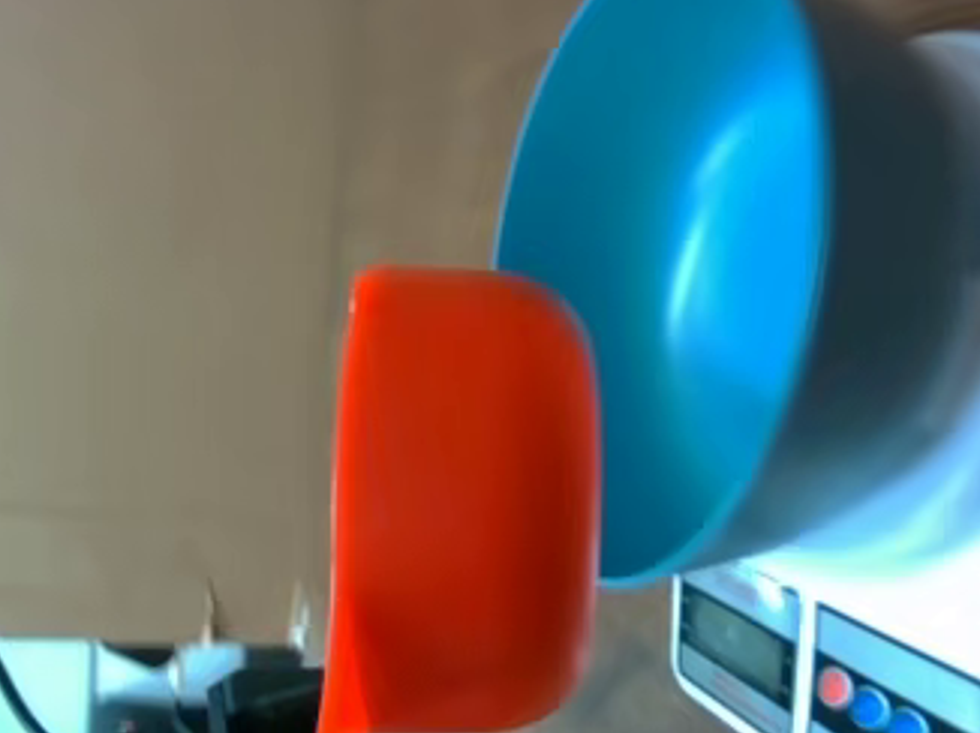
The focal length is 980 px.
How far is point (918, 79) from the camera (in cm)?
20.4
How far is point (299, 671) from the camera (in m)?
0.40
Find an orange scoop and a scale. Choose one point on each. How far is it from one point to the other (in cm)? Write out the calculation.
Orange scoop: pixel (470, 407), depth ≈ 9.5 cm
Scale: pixel (885, 647), depth ≈ 27.1 cm
Gap in the image plane ≈ 14.6 cm
Depth gap = 27.1 - 9.5 = 17.6 cm
Total distance = √(gap in the image plane² + depth gap²) = √(14.6² + 17.6²) = 22.9 cm
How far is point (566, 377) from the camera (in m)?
0.10
